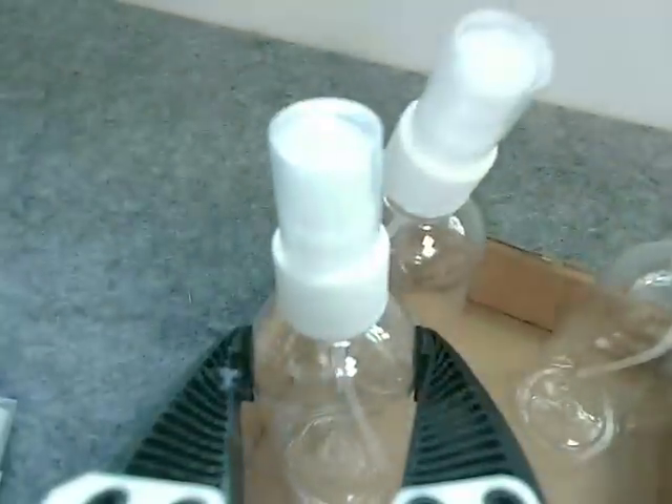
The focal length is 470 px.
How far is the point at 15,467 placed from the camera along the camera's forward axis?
0.177m

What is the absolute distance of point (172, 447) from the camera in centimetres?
8.1

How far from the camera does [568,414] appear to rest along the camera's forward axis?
7.49 inches

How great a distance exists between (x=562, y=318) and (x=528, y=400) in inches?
1.45

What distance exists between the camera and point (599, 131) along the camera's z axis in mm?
282

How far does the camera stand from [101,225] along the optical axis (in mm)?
241

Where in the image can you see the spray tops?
[328,211]

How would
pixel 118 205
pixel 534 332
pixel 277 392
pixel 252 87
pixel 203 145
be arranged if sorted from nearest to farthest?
1. pixel 277 392
2. pixel 534 332
3. pixel 118 205
4. pixel 203 145
5. pixel 252 87

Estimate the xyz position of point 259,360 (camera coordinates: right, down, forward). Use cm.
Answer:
(-2.1, 2.5, 10.9)

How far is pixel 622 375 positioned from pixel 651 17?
191 millimetres

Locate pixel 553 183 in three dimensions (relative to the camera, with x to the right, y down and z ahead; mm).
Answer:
(111, -38, 258)

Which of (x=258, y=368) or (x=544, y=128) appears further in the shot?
(x=544, y=128)

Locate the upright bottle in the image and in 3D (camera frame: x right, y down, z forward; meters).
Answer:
(328, 362), at (-0.005, 0.024, 0.105)

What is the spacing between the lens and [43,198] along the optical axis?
250mm

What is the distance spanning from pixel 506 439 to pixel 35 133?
0.304 meters

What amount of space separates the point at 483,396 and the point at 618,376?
13.4 centimetres

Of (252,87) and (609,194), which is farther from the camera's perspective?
(252,87)

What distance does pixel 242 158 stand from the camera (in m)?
0.269

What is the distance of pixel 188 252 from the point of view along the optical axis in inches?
9.14
